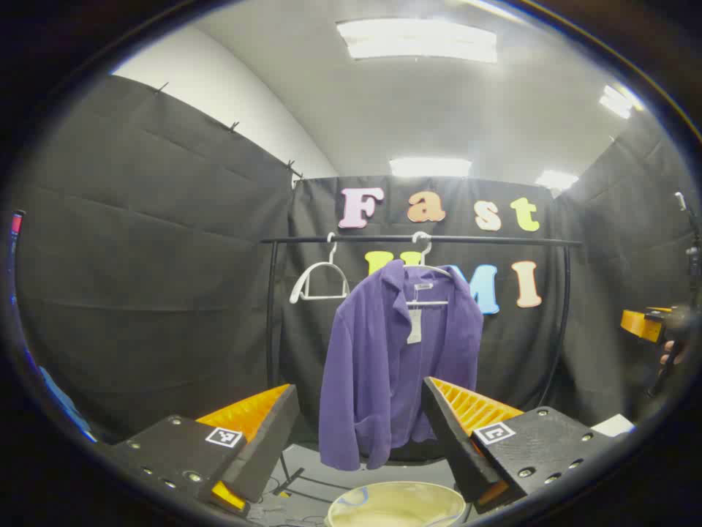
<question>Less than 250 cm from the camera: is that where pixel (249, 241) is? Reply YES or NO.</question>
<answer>YES</answer>
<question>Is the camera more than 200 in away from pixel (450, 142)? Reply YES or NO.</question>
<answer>NO</answer>
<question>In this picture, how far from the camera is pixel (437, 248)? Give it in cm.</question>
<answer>Maybe 129.7 cm.</answer>
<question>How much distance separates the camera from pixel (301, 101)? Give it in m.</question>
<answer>Maybe 1.838 m.</answer>
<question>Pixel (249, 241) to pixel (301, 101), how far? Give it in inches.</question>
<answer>Roughly 75.1 in in a straight line.</answer>
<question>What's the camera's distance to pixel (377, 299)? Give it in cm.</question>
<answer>Looks like 48.3 cm.</answer>
